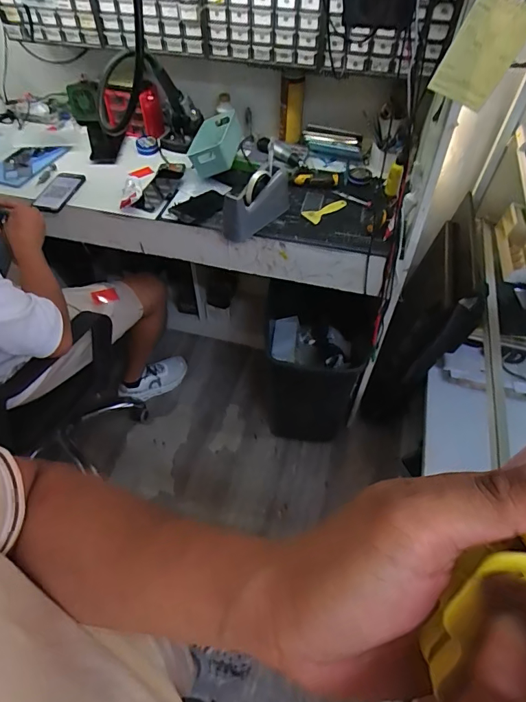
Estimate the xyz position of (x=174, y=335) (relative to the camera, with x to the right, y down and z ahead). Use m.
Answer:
(-0.372, -0.065, 1.777)

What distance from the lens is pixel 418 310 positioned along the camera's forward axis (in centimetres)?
121.4

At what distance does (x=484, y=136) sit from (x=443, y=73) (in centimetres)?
53.4

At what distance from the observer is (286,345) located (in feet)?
4.574

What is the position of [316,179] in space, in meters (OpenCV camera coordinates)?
(0.140, -0.446, 1.106)

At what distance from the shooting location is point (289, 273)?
3.421 ft

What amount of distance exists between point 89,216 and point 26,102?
463 mm

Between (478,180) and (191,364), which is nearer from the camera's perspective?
(478,180)

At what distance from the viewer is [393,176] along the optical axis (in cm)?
104.8

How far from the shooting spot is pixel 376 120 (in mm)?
1083

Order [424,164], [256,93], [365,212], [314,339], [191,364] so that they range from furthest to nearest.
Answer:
1. [191,364]
2. [314,339]
3. [256,93]
4. [365,212]
5. [424,164]

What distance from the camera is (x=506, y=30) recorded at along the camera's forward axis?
0.645m

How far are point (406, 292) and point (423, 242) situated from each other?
0.190m

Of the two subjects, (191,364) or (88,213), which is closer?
(88,213)

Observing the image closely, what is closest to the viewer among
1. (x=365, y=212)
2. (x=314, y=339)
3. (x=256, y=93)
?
(x=365, y=212)

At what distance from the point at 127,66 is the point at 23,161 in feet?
1.234

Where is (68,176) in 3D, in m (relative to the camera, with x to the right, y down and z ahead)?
(-0.492, -0.440, 1.075)

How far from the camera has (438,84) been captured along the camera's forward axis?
2.341 ft

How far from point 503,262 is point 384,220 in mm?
377

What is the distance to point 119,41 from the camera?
1014 mm

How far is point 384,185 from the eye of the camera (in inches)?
42.63

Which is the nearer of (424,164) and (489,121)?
(424,164)
